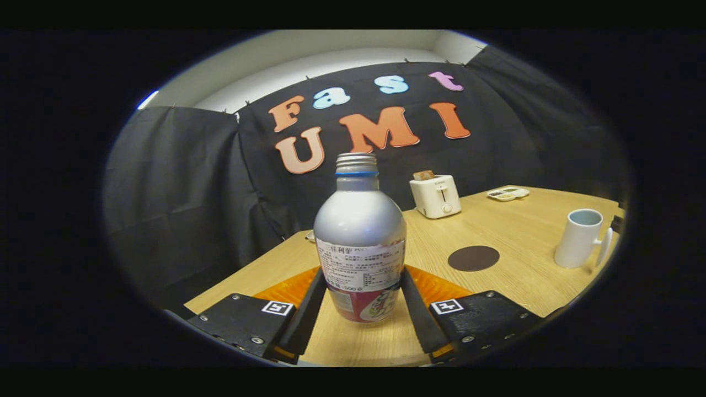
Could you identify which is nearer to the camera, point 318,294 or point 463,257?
point 318,294

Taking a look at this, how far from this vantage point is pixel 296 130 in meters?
0.825

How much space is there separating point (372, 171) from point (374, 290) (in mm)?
90

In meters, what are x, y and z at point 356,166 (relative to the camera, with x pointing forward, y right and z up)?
(0.105, 0.000, 0.027)

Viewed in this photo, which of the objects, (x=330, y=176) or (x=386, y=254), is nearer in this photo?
(x=386, y=254)

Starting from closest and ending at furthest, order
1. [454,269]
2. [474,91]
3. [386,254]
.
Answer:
[386,254] → [454,269] → [474,91]

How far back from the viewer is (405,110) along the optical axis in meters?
0.700

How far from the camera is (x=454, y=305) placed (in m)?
0.067

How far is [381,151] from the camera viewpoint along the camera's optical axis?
77.5cm

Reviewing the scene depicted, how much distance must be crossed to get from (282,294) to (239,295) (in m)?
0.029

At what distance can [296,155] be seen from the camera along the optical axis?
0.861m

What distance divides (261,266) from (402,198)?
0.659m

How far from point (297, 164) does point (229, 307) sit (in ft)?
2.956

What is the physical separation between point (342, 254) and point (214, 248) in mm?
903

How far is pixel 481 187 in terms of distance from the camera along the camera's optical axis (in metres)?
0.715

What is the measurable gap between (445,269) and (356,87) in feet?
3.045

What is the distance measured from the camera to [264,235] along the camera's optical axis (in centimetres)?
92.7

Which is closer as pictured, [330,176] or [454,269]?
[454,269]

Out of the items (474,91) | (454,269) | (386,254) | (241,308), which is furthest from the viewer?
(474,91)

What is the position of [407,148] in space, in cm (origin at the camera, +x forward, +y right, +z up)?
(74.9, 22.7, 29.4)

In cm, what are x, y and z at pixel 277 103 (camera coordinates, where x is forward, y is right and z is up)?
(79.5, -45.1, 66.5)

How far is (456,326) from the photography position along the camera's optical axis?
5.0 centimetres

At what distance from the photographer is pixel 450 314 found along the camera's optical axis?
0.061 m
